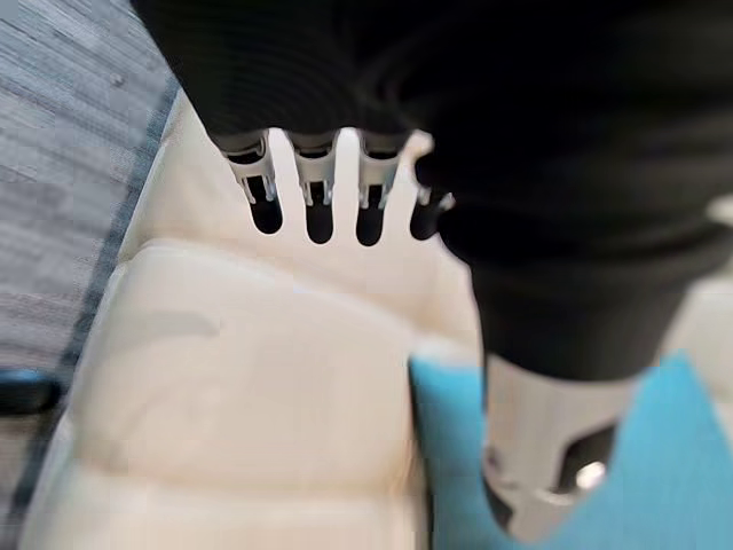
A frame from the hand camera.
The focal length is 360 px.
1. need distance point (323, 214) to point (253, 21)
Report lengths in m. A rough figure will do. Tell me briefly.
Point (323, 214) and point (253, 21) are 0.12 meters apart.
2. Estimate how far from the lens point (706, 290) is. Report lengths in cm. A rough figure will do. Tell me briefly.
Looking through the camera, point (706, 290) is about 53 centimeters away.
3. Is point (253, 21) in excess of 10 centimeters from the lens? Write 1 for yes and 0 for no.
0
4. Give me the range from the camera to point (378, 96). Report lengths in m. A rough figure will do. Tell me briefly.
The camera is separated from point (378, 96) by 0.07 meters.
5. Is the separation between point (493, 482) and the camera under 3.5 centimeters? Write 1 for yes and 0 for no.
0
